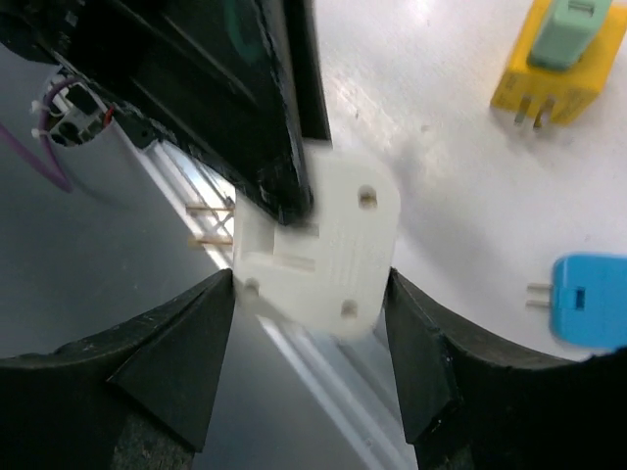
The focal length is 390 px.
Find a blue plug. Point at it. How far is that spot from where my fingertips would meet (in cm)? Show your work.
Where the fingertips would meet: at (307, 281), depth ≈ 14.9 cm
Blue plug: at (593, 313), depth ≈ 26.1 cm
Forward = object depth − fingertip depth = 26.1 − 14.9 = 11.2 cm
Right of the fingertips ≈ 19.2 cm
Down from the fingertips ≈ 3.7 cm
Distance = √(forward² + right² + down²) = √(11.2² + 19.2² + 3.7²) = 22.5 cm
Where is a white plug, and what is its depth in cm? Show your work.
Position in the image: (333, 235)
Edge pixels: (296, 321), (331, 147)
Size in pixels = √((331 − 296)² + (321 − 147)²) = 177 px
Physical size ≈ 6.5 cm
Depth = focal length × physical size ÷ size in pixels = 390 × 6.5 ÷ 177 = 14.3 cm
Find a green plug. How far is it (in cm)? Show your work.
Position in the image: (578, 34)
Edge pixels: (543, 20), (591, 41)
Size in pixels = √((591 − 543)² + (41 − 20)²) = 52 px
Physical size ≈ 2.7 cm
Depth = focal length × physical size ÷ size in pixels = 390 × 2.7 ÷ 52 = 20.2 cm
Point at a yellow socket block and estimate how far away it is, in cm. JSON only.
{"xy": [549, 93], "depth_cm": 25.8}
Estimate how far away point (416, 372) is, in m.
0.097
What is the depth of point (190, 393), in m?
0.102
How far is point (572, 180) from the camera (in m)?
0.288
